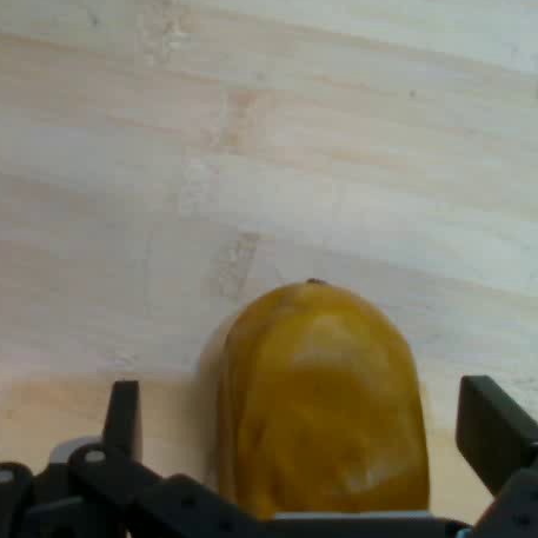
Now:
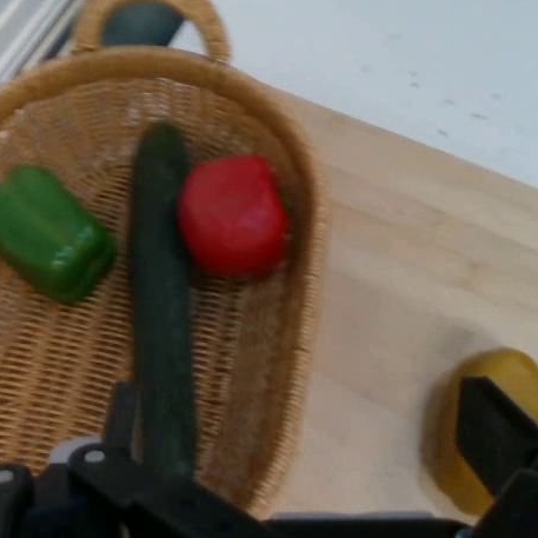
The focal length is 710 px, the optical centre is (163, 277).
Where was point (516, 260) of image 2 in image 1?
[313, 69]
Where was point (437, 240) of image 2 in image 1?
[167, 63]
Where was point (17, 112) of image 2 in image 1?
out of view
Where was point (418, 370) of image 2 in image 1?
[175, 337]
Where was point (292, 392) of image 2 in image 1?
out of view
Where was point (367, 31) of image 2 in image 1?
out of view
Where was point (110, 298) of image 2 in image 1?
out of view
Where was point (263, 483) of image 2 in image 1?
out of view
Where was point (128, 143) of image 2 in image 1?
out of view
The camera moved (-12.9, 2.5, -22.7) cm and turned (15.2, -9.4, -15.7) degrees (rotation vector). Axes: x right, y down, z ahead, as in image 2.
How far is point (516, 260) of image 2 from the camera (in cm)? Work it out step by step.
Match in image 1: (313, 69)
Lens distortion: small
With the camera's turn undone = (313, 69) rotated by (-15.2, 9.4, 15.7) degrees = (459, 320)
Disparity in y = 320 - 260 = 60 px
Pixels from centre = 320 - 277 = 43 px
Depth = (focal length * move down - pixels from centre * move ahead) / disparity = (710 * 2.5 - 43 * (-22.7)) / 60 = (1775 - (-976.1)) / 60 = 2751.1 / 60 = 45.9 cm
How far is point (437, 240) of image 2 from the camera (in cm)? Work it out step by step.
Match in image 1: (167, 63)
Lens distortion: small
With the camera's turn undone = (167, 63) rotated by (-15.2, 9.4, 15.7) degrees = (313, 278)
Disparity in x = 313 - 437 = -124 px
Pixels from centre = 313 - 163 = 150 px
Depth = (focal length * move right - pixels from centre * move ahead) / disparity = (710 * (-12.9) - 150 * (-22.7)) / (-124) = (-9159 - (-3405)) / (-124) = -5754 / (-124) = 46.4 cm
